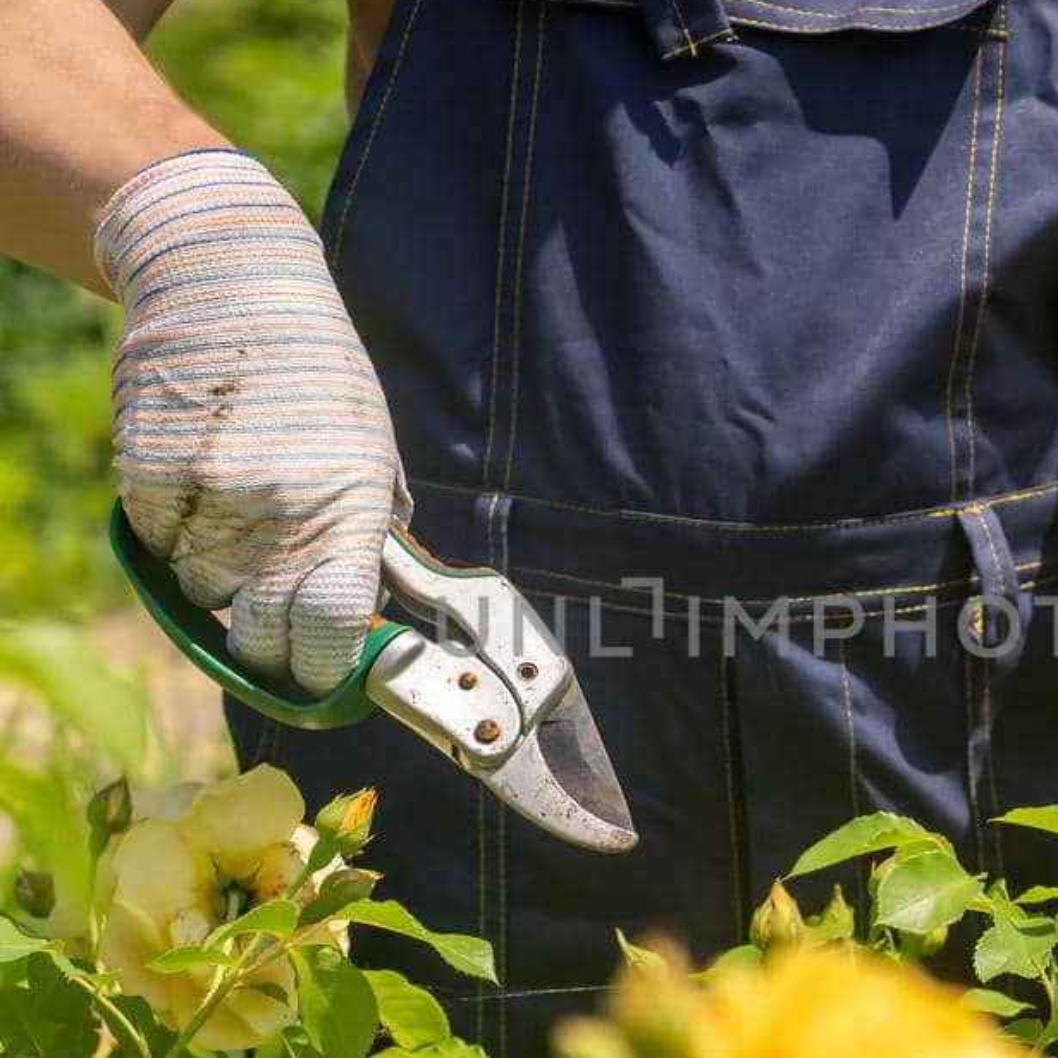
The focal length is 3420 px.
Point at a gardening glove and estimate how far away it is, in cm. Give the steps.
Location: (248, 412)
Opposite edges: (183, 153), (320, 687)
Size in the image = √((320 - 183)² + (687 - 153)²) = 551 px
Actual size ≈ 18.7 cm
Distance = focal length · actual size / size in the image = 3420 · 18.7 / 551 = 116.1 cm
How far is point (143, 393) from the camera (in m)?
1.166
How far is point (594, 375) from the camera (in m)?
1.337
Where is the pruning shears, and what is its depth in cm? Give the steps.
Location: (436, 683)
Opposite edges: (110, 541), (623, 788)
Size in the image = √((623 - 110)² + (788 - 541)²) = 569 px
Actual size ≈ 19.9 cm
Distance = focal length · actual size / size in the image = 3420 · 19.9 / 569 = 119.6 cm
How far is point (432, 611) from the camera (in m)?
1.208
